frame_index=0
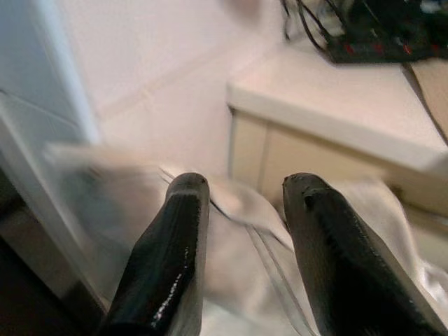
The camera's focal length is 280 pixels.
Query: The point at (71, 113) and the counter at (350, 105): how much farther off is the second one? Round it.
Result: Around 15 cm.
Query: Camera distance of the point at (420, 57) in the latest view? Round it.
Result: Around 43 cm.
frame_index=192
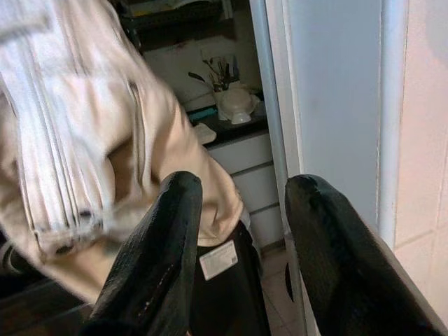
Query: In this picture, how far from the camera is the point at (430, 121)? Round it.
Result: Around 23 cm.
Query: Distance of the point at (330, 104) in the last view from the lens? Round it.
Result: Around 28 cm.
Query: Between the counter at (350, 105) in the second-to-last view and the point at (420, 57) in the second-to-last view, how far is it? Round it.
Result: Around 18 cm.
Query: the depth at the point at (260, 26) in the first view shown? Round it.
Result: Around 39 cm.
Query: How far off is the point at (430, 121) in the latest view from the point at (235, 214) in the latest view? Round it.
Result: Around 29 cm.
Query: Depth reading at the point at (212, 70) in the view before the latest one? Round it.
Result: Around 34 cm.
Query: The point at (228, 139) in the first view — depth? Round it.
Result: Around 45 cm.
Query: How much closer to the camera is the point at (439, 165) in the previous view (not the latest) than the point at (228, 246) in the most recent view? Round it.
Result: 16 cm.
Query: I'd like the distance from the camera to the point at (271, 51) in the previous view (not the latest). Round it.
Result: Around 46 cm.
